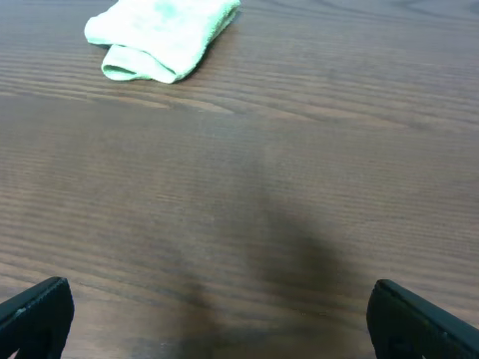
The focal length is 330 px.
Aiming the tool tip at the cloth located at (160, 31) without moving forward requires 6.0cm to the left and 6.3cm up.
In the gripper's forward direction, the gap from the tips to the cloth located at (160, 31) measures 30.2cm.
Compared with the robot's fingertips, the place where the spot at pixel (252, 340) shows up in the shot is lower.
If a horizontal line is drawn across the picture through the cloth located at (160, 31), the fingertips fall below it.
